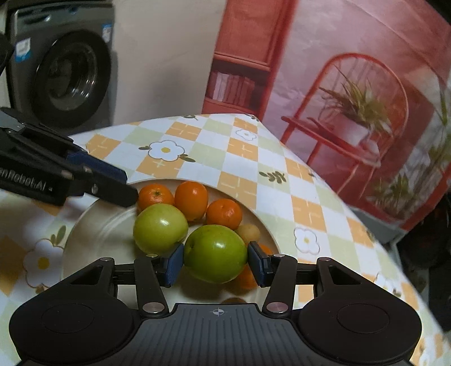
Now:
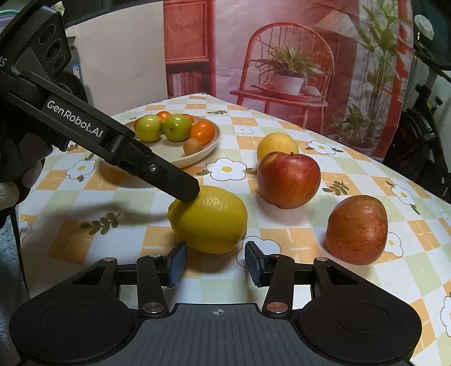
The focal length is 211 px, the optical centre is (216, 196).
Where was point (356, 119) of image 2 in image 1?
[401, 189]
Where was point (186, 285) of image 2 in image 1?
out of view
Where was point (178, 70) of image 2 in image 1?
[227, 70]
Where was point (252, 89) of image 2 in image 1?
[308, 122]
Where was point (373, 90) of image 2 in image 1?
[428, 165]
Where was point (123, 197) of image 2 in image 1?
out of view
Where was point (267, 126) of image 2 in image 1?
[337, 232]
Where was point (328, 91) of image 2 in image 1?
[386, 152]
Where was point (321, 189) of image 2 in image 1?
out of view
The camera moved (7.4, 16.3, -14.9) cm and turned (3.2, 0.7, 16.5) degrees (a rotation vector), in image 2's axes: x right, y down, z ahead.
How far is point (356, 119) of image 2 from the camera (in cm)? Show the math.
In image 1: (401, 189)
Lens distortion: too large to triangulate
Depth by eye ≈ 83.9 cm
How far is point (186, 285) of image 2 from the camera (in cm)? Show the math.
In image 1: out of view, so can't triangulate
Depth by eye ≈ 15.4 cm
